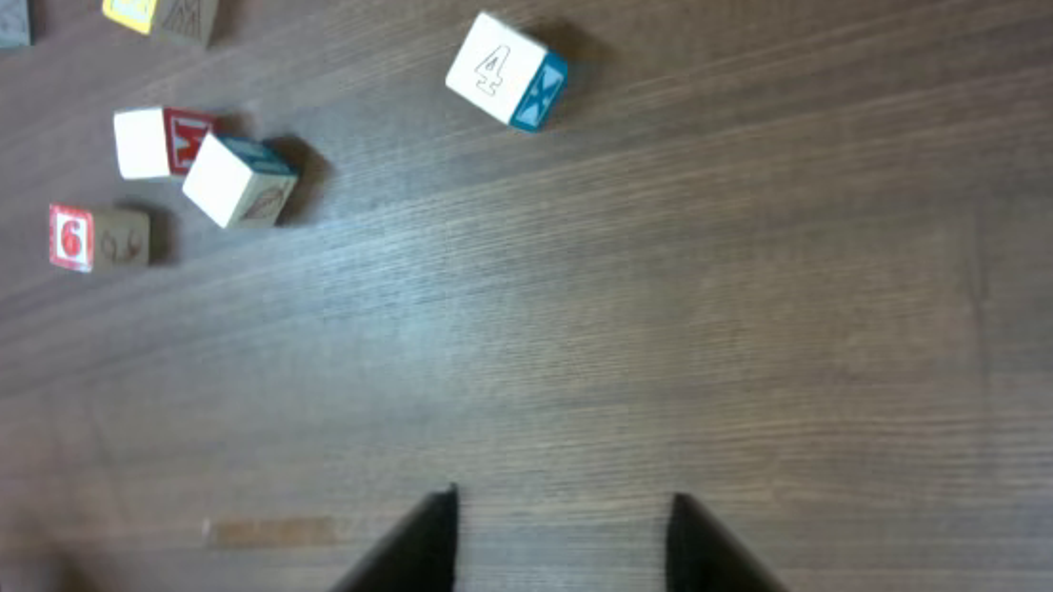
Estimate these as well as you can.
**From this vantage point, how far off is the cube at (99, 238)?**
29.8 centimeters

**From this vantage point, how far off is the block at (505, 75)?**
22.3 centimeters

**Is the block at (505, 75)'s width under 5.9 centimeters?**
Yes

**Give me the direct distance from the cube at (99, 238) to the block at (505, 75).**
22.5 centimeters

